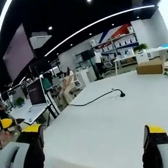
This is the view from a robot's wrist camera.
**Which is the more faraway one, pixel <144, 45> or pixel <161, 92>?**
pixel <144, 45>

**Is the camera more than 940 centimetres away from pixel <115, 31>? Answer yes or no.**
no

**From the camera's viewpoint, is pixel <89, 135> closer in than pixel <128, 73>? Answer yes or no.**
yes

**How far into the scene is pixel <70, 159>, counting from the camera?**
about 27 centimetres

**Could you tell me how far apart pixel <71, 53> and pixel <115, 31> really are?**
about 359 centimetres

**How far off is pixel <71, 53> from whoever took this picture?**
about 651 centimetres

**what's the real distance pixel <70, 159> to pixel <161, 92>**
about 61 centimetres

